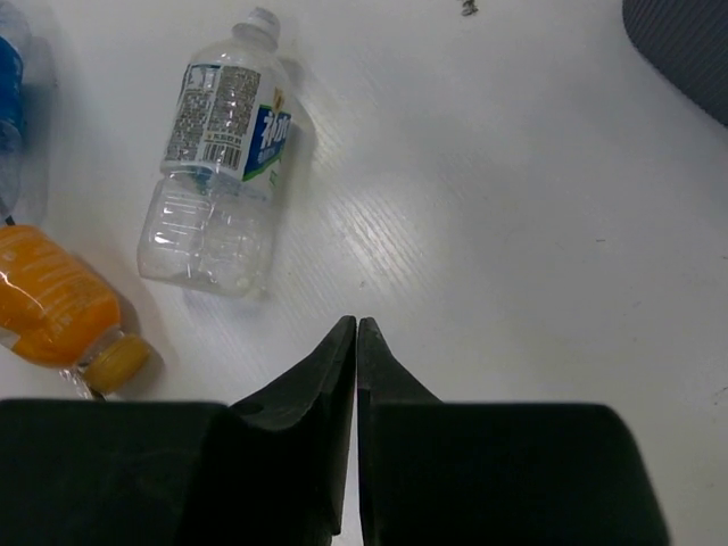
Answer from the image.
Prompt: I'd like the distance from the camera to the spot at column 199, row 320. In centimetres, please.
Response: 31.4 cm.

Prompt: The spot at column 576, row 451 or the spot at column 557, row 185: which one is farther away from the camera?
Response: The spot at column 557, row 185.

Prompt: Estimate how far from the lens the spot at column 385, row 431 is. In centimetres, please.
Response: 3.3 cm.

